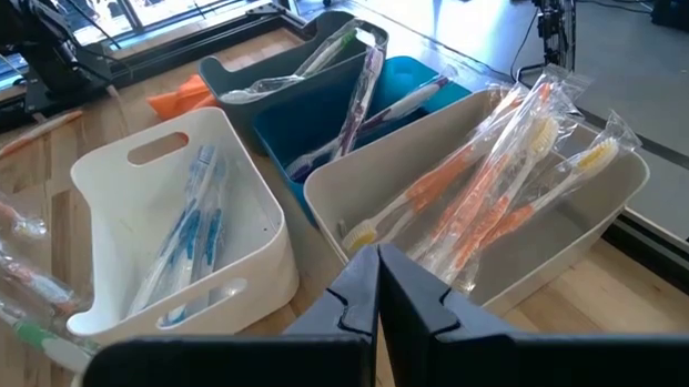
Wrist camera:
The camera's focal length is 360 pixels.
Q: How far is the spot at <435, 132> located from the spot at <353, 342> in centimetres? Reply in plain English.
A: Close to 27.6 centimeters.
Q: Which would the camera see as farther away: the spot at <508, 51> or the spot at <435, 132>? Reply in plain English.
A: I think the spot at <508, 51>.
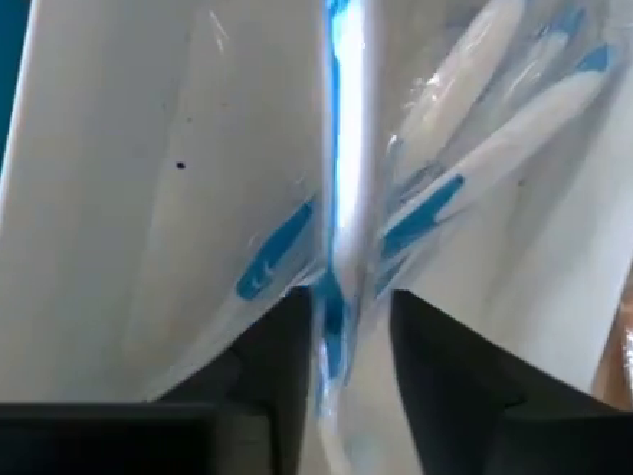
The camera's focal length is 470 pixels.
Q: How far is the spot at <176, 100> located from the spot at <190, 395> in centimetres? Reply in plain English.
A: Close to 11.1 centimeters.
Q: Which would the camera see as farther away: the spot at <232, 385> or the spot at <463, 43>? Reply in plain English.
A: I think the spot at <463, 43>.
